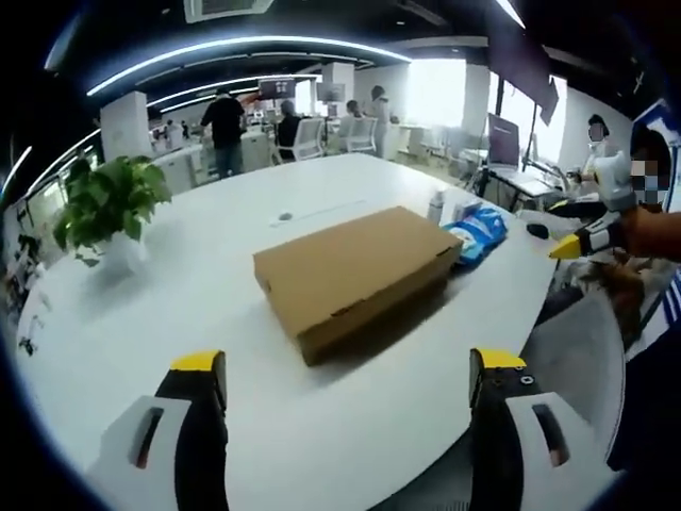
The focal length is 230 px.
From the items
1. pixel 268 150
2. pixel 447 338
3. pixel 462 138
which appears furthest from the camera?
pixel 462 138

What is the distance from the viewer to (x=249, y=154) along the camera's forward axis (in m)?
2.63

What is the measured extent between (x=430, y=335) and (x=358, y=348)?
0.11m

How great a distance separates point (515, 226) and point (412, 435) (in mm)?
708

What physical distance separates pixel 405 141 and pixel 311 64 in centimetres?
369.7

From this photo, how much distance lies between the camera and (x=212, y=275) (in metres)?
0.40

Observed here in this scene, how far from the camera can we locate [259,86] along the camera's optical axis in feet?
7.71

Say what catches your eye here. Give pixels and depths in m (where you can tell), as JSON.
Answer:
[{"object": "white table", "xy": [160, 341]}, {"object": "shoe box", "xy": [353, 276], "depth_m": 0.277}]

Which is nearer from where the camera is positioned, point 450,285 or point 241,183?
point 450,285

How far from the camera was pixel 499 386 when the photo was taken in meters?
0.07

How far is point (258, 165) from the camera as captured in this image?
2781mm

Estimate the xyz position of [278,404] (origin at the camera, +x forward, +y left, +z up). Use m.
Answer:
(0.218, 0.086, -0.182)

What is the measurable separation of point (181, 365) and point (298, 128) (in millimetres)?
2719

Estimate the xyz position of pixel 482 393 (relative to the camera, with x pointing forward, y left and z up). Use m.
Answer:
(0.066, -0.055, -0.057)

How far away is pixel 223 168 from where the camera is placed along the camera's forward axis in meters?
2.36

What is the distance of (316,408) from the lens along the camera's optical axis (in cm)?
21.9

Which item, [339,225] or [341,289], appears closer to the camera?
[341,289]

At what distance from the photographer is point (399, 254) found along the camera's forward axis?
1.026 feet
